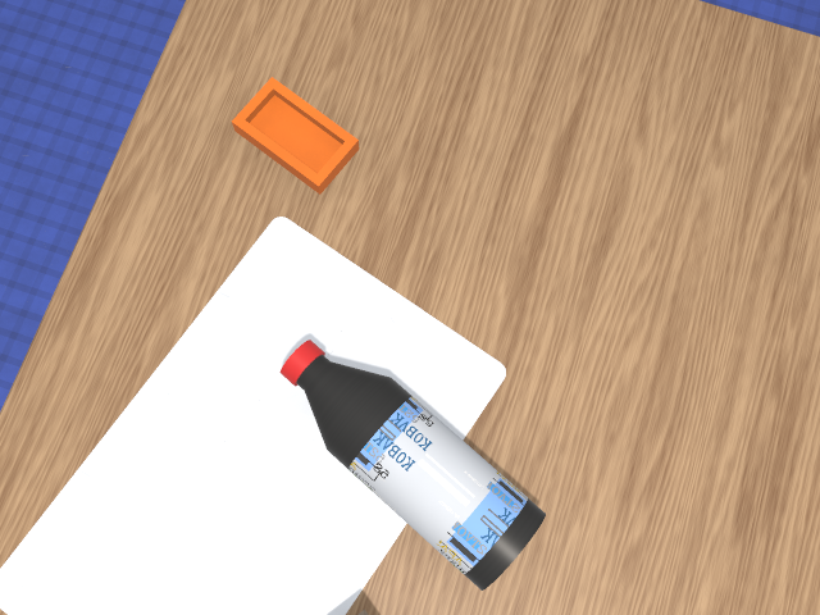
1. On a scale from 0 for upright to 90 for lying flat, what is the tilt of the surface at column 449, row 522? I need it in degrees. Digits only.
61
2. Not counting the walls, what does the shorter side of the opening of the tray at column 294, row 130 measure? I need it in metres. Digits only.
0.032
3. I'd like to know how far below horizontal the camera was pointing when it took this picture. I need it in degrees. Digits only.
76
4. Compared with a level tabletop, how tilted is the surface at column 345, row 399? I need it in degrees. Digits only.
27
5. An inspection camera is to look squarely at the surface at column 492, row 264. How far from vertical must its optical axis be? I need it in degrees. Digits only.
0
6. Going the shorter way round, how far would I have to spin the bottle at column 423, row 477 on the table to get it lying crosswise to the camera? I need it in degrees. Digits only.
41
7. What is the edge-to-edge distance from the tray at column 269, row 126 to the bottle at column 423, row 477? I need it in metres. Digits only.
0.119
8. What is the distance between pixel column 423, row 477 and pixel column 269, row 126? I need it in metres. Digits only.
0.291
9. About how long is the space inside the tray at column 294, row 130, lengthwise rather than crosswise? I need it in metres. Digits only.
0.069
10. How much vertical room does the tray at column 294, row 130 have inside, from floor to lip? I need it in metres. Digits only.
0.009
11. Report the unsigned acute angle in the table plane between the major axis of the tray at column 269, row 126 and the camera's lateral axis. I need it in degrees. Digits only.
38
